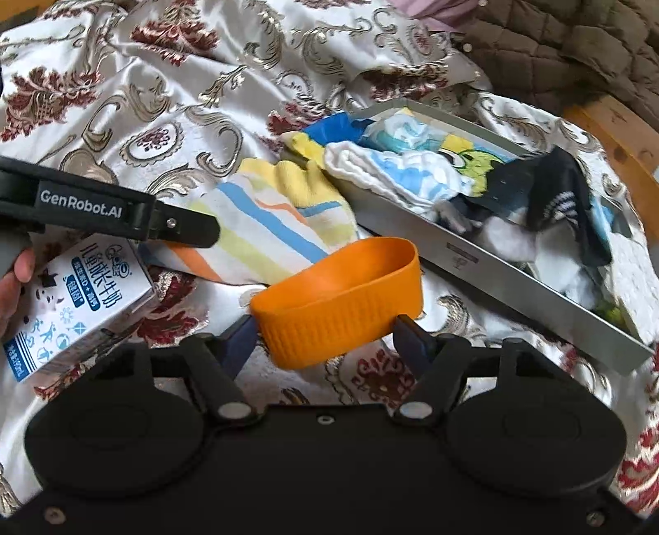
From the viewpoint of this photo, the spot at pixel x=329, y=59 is 35.3 centimeters away.
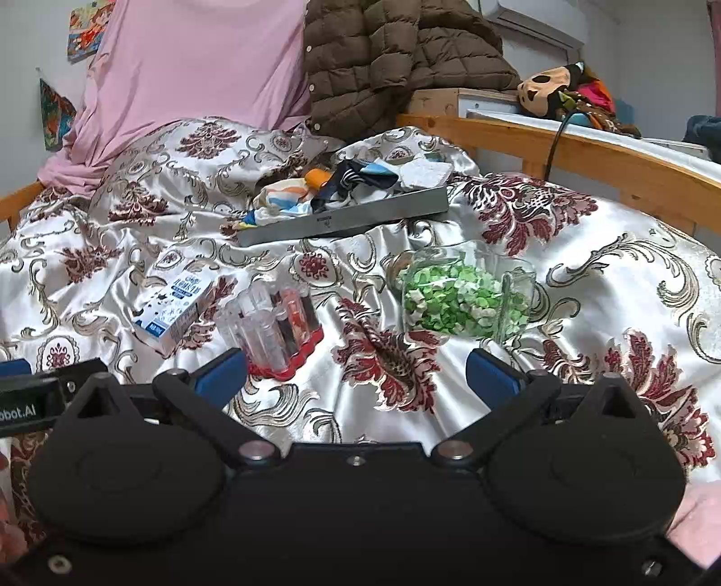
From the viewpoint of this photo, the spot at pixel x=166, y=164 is 69.0 centimeters away.
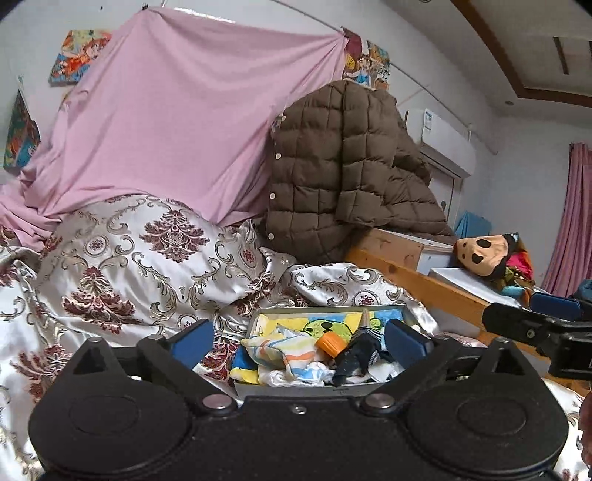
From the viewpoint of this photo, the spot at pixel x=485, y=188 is 234.6 centimeters away.
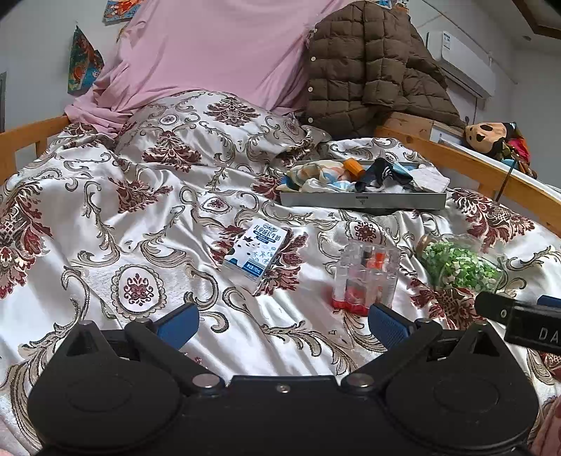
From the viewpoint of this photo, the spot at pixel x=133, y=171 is 52.1 centimeters away.
